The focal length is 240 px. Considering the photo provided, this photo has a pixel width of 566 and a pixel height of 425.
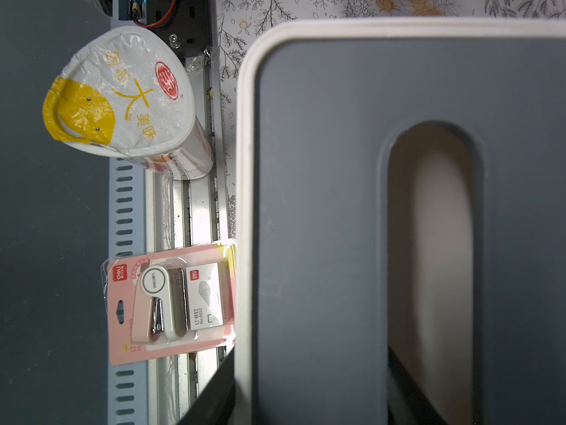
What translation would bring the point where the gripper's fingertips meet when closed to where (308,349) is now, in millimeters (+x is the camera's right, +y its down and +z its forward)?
(-3, -12, -21)

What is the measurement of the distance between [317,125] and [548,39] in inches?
3.02

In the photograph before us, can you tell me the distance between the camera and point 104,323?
0.856 ft

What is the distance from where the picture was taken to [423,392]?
68 mm

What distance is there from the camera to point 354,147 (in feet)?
0.24

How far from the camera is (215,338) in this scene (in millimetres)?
235

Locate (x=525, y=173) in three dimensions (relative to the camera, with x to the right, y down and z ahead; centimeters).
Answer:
(7.8, -1.2, 6.9)

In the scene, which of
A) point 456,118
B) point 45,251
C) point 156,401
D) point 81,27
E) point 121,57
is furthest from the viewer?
point 81,27

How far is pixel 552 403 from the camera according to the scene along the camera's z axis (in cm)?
6.6

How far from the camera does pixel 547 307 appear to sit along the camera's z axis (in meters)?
0.07

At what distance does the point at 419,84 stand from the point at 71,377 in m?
0.36

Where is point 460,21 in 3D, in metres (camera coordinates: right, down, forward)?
(0.056, -0.056, 0.069)

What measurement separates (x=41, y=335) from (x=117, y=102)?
0.24 metres

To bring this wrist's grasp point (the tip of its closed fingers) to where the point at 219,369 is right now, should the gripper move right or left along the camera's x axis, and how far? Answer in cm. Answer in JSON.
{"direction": "left", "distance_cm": 3.1}

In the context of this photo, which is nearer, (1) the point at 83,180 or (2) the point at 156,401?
(2) the point at 156,401

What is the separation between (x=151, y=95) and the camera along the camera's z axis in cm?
18.1

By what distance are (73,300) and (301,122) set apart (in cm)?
31.4

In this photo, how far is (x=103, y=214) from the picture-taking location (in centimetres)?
27.8

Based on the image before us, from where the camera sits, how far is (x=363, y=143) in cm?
7.3

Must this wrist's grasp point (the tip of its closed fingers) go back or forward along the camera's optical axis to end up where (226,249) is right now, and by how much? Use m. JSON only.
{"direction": "forward", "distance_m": 0.156}

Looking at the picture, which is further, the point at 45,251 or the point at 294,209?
the point at 45,251

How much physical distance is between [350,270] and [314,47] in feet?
0.22

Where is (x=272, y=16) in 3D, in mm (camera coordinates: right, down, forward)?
(-10, -217, 286)

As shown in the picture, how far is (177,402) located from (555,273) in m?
0.30

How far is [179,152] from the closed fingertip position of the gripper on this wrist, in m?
0.16

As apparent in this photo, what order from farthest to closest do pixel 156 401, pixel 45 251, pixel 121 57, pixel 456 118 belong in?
1. pixel 45 251
2. pixel 156 401
3. pixel 121 57
4. pixel 456 118

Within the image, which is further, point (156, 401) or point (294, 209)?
point (156, 401)
